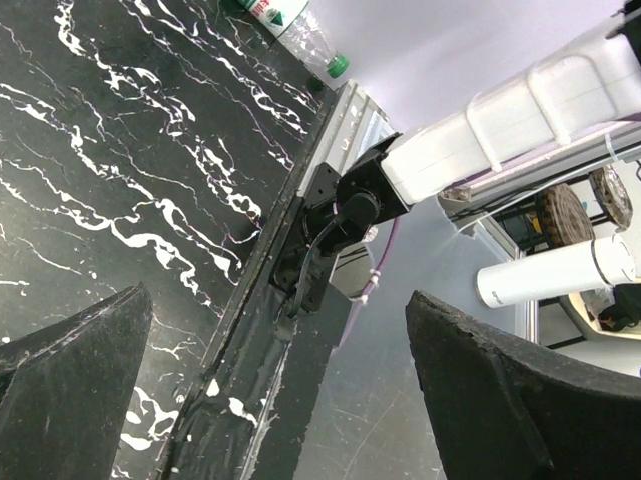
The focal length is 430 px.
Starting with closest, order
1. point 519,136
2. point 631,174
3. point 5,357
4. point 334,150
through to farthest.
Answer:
point 5,357
point 519,136
point 334,150
point 631,174

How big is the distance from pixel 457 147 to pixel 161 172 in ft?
0.900

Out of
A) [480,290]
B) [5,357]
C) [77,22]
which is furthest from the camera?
[480,290]

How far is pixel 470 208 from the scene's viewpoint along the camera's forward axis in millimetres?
761

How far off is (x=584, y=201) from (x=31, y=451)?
2448 millimetres

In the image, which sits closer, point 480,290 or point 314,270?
point 314,270

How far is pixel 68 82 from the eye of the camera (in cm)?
37.7

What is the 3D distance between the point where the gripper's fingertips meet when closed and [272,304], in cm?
31.6

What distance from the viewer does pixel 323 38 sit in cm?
63.7

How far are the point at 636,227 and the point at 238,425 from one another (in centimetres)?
265.6

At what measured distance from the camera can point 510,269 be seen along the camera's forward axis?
72.4 centimetres

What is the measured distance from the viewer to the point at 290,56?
612 millimetres

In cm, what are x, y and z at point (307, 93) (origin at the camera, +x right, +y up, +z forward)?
(-1.9, 20.7, 61.2)

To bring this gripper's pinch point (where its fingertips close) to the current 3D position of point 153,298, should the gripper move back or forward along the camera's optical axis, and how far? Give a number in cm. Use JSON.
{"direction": "forward", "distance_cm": 22.2}

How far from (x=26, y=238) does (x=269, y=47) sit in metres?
0.411

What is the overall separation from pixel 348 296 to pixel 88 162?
0.325 m

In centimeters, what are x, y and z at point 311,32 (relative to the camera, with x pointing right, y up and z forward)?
(-1.3, 29.7, 62.1)

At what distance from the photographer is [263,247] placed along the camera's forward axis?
473 millimetres

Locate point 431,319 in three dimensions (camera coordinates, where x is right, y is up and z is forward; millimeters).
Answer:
(31, -23, 127)

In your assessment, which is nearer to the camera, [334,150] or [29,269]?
[29,269]

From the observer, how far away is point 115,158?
1.267ft

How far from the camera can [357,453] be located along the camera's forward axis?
1.545 ft

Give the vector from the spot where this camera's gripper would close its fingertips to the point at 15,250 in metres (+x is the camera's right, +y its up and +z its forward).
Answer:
(-0.216, 0.012, 0.159)

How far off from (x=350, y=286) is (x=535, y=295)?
0.343 metres

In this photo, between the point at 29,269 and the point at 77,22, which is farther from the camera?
the point at 77,22

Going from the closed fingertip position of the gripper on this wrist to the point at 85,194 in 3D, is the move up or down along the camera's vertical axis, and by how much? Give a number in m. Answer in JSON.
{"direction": "up", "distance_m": 0.060}

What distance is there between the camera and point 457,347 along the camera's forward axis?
0.107 meters
